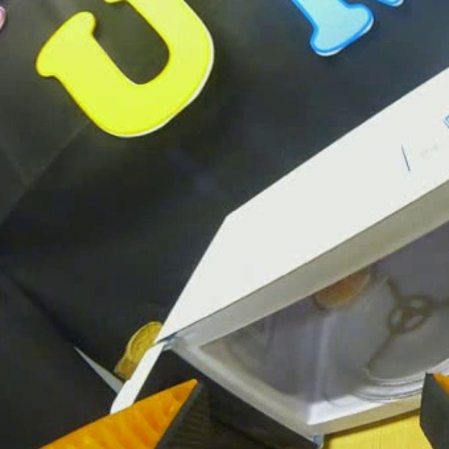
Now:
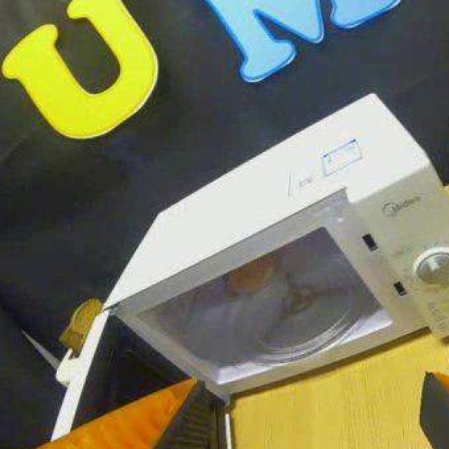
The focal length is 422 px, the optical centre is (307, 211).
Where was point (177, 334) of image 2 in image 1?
[254, 364]
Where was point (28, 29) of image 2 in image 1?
[61, 20]
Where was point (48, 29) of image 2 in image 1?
[83, 17]
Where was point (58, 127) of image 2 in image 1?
[105, 125]
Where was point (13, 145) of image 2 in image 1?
[57, 150]
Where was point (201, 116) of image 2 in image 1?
[267, 102]
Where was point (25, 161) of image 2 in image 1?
[72, 167]
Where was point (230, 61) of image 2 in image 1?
[297, 34]
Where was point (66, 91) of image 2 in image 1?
[110, 84]
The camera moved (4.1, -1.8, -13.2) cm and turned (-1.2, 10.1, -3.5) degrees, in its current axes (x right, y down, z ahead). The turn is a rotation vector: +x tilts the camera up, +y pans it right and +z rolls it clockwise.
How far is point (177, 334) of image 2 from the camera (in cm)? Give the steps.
Match in image 1: (254, 364)
Lens distortion: too large to triangulate
Depth: about 52.2 cm
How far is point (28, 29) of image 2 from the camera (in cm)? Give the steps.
Match in image 1: (61, 20)
Lens distortion: too large to triangulate
Depth: about 64.9 cm
